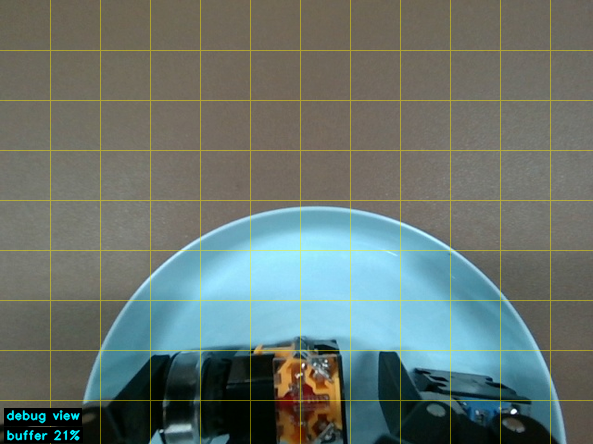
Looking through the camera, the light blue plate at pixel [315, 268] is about 16 centimeters away.
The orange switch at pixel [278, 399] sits 13 centimeters from the camera.
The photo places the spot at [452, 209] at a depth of 16 centimeters.
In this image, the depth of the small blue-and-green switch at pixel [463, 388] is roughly 13 centimeters.
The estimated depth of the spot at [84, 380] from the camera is 16 centimeters.
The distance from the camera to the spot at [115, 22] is 18 centimeters.
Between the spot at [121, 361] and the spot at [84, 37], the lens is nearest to the spot at [121, 361].
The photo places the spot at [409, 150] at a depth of 16 centimeters.
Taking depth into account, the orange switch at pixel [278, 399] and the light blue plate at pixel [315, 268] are 5 centimeters apart.
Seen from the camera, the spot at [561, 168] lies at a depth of 16 centimeters.
